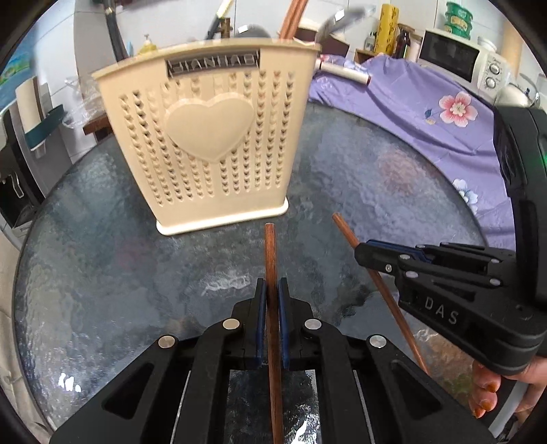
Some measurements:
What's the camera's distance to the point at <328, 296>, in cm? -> 15.9 cm.
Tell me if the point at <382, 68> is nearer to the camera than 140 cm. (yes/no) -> Yes.
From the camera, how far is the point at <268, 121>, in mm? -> 127 mm.
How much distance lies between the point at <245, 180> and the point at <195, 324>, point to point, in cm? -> 12.0 cm.
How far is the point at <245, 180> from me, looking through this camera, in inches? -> 6.6 in.
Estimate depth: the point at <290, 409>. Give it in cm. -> 10.3 cm.
